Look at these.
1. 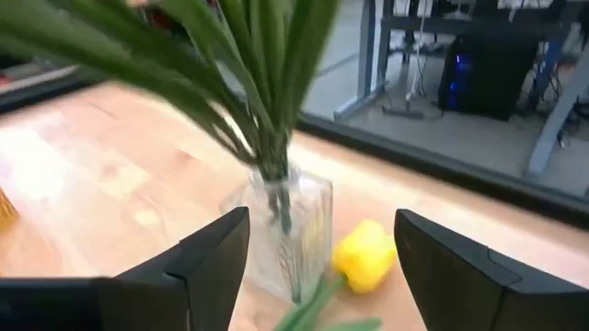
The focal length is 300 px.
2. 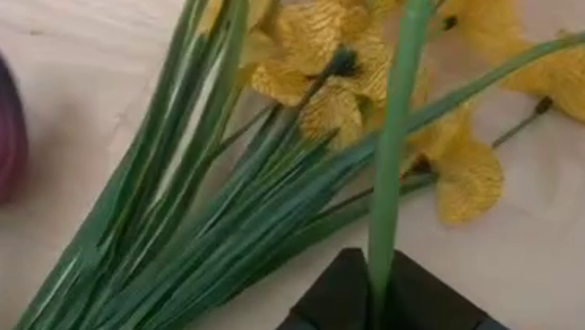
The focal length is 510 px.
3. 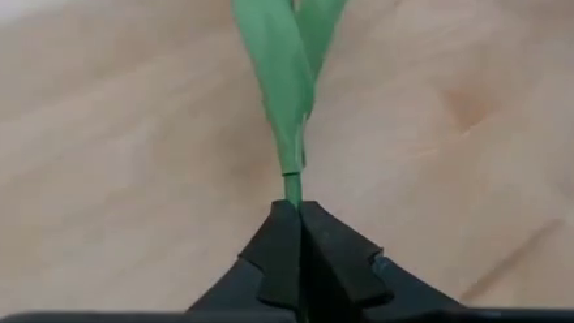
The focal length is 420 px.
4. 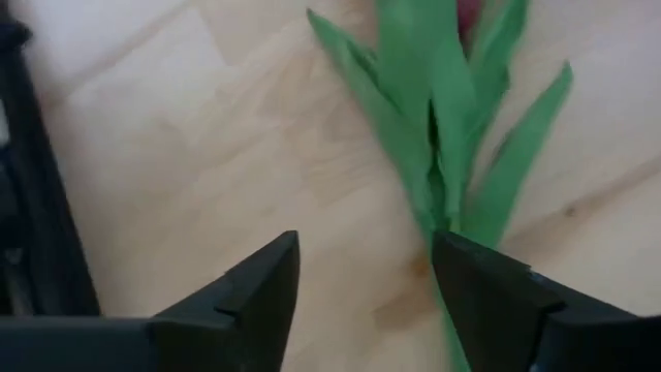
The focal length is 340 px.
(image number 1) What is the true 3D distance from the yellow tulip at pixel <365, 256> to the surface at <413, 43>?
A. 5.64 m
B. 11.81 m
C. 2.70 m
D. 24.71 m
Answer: C. 2.70 m
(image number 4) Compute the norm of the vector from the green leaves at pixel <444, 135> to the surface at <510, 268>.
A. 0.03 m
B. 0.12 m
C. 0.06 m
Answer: C. 0.06 m
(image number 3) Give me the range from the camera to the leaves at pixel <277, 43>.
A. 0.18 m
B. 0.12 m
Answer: B. 0.12 m
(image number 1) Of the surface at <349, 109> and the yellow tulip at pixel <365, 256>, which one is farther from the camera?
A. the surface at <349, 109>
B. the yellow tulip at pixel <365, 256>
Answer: A. the surface at <349, 109>
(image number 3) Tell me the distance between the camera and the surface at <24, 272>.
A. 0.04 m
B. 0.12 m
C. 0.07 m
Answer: B. 0.12 m
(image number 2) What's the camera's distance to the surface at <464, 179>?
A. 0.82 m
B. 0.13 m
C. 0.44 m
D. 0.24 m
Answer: B. 0.13 m
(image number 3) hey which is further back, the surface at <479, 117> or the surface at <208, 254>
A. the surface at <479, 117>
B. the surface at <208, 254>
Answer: A. the surface at <479, 117>
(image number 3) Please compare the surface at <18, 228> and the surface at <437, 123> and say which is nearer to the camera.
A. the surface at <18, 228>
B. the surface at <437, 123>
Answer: A. the surface at <18, 228>
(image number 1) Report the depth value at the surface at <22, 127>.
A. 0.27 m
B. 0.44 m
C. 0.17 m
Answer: B. 0.44 m
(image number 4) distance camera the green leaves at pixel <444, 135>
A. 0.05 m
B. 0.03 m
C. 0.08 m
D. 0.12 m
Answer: D. 0.12 m
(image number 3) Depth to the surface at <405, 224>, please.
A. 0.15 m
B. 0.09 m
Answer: A. 0.15 m
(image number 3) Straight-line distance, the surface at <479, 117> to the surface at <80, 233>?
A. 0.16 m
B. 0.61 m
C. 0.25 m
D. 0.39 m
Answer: A. 0.16 m
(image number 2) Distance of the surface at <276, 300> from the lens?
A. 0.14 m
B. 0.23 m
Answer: A. 0.14 m
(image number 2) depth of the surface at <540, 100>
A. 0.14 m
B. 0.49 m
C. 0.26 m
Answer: A. 0.14 m
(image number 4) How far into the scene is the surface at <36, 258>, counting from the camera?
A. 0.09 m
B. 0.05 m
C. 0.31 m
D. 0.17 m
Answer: D. 0.17 m
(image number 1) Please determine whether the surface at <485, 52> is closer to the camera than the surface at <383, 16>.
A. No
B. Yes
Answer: B. Yes
